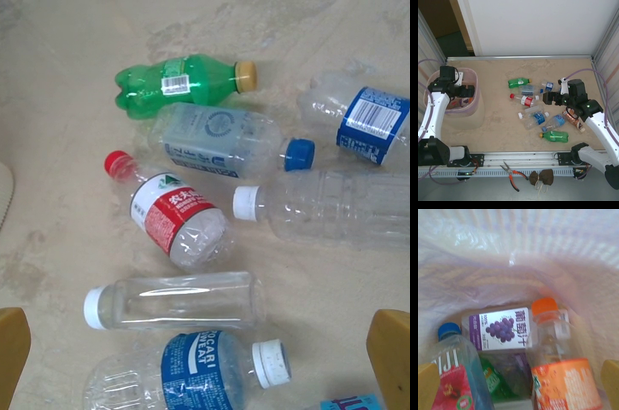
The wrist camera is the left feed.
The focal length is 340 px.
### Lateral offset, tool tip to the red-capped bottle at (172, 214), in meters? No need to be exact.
Estimate: 0.02 meters to the left.

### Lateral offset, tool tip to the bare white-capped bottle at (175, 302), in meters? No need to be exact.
Estimate: 0.02 meters to the left.

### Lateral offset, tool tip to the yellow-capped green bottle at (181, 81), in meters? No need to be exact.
Estimate: 0.02 meters to the left.

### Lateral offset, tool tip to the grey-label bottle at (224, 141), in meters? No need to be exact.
Estimate: 0.02 meters to the right.

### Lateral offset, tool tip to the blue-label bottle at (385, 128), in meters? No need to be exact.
Estimate: 0.14 meters to the right.

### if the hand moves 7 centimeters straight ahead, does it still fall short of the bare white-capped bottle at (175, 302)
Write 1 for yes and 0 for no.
1

